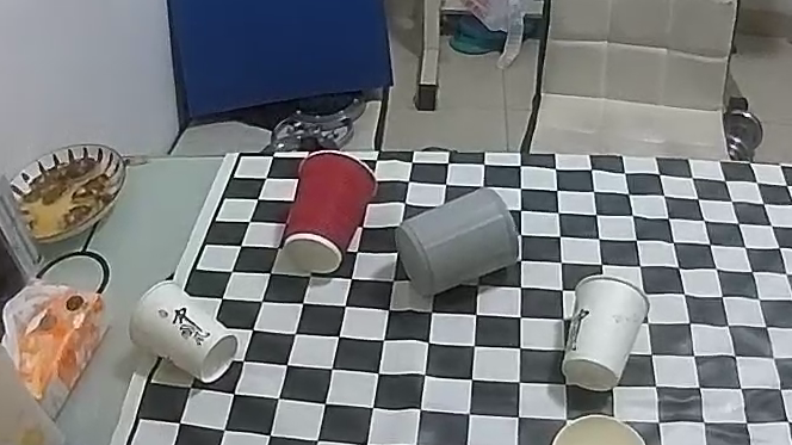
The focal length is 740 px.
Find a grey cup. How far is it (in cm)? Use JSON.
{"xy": [458, 241], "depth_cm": 67.7}
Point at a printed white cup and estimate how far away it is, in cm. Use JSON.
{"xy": [184, 331], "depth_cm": 62.8}
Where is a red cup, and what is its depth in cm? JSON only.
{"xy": [327, 211], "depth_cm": 72.1}
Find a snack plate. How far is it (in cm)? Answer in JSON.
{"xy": [67, 191], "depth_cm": 83.6}
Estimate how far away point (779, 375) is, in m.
0.628
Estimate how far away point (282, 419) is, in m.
0.624
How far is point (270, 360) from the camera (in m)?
0.669
